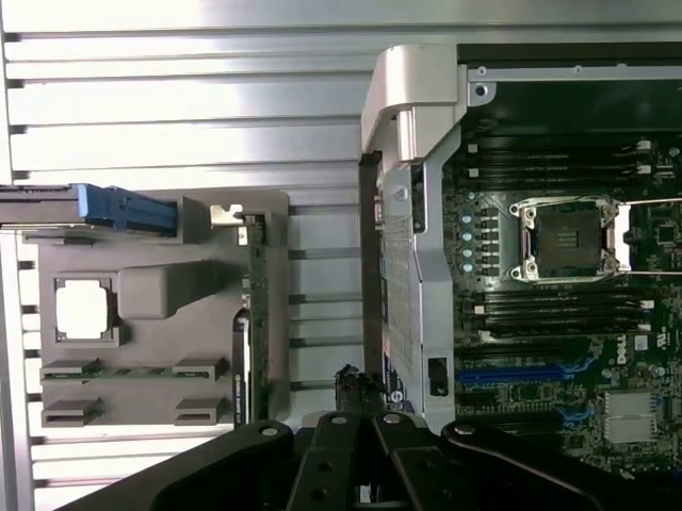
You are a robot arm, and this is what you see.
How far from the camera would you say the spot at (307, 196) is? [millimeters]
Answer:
Looks like 377mm.
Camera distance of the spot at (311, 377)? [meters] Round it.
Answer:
It's 0.38m away.
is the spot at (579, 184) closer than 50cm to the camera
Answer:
yes
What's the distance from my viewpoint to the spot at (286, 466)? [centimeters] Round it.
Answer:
10cm from the camera.
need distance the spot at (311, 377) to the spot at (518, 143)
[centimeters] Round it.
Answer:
roughly 27cm
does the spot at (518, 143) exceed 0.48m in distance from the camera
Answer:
no
